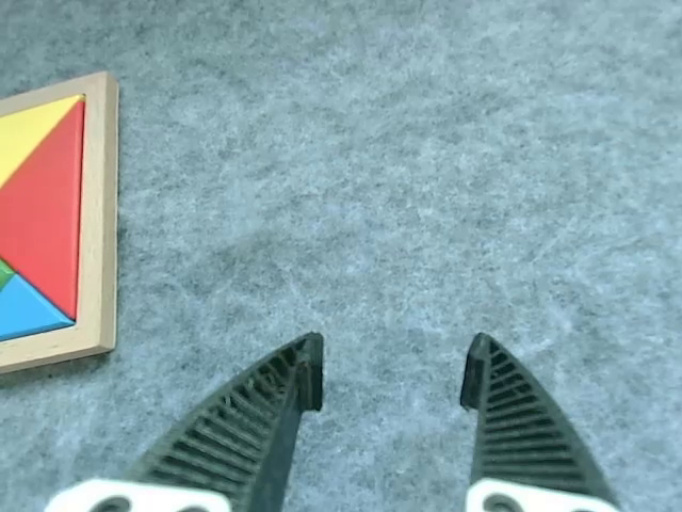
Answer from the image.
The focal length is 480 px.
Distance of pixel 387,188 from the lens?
approximately 17.1 centimeters
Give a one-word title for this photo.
Puzzle
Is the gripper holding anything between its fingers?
No, the gripper is open and holding nothing.
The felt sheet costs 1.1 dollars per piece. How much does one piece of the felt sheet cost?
One piece of the felt sheet costs 1.1 dollars.
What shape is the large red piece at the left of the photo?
A triangle
